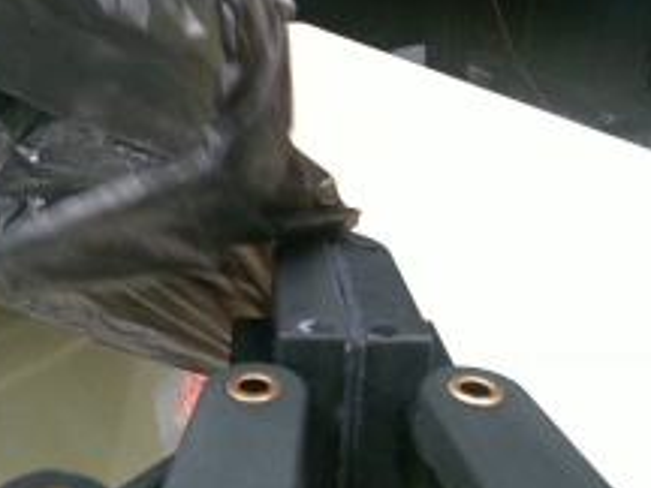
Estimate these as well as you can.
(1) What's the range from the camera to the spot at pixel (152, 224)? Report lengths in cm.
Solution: The camera is 9.0 centimetres from the spot at pixel (152, 224).
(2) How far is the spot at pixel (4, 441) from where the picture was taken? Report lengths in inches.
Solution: Looks like 5.9 inches.
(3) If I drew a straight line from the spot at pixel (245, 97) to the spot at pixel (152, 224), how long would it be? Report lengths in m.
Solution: The distance is about 0.022 metres.
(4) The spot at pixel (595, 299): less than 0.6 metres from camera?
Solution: Yes.
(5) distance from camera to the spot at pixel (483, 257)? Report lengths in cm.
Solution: Its depth is about 41.6 centimetres.
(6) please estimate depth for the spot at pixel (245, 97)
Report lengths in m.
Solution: Looks like 0.089 metres.
